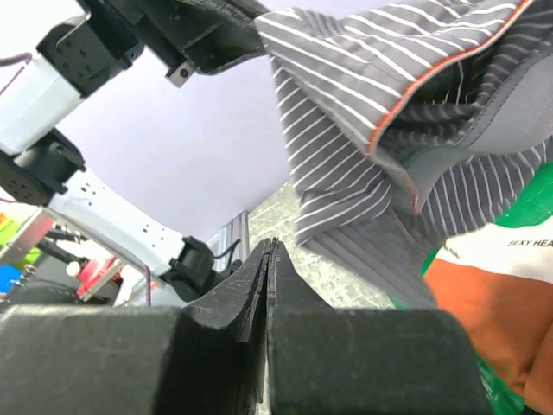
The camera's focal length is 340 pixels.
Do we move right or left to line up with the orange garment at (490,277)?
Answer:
Right
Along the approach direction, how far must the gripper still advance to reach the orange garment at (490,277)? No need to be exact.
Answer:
7 cm
